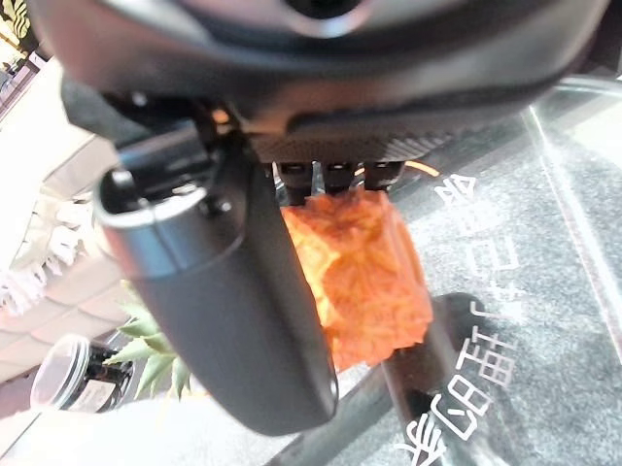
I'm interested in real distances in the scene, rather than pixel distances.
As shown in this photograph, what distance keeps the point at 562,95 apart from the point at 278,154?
0.225 meters

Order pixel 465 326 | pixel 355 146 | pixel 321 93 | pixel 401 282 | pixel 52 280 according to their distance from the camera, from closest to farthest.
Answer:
pixel 321 93 → pixel 355 146 → pixel 401 282 → pixel 465 326 → pixel 52 280

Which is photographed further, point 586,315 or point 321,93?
point 586,315

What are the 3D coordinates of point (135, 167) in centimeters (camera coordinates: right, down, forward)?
(-3.0, -1.3, 5.1)

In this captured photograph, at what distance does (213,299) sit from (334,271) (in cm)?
6.1

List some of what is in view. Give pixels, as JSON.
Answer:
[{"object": "orange rind", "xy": [359, 267]}]

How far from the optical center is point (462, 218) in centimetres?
19.3

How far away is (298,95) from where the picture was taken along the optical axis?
0.049 m

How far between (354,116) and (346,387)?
0.176 metres

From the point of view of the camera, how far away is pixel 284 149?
0.070m

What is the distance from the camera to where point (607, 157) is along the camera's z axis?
0.161 metres

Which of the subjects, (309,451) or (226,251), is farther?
(309,451)

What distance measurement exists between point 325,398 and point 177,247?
6.2 centimetres

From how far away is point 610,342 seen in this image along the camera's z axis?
5.11 inches

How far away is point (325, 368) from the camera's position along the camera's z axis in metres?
0.084

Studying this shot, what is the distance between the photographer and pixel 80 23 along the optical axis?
39 millimetres

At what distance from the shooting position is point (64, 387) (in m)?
0.258

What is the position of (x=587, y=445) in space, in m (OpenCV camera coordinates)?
(0.118, 0.085, 0.120)
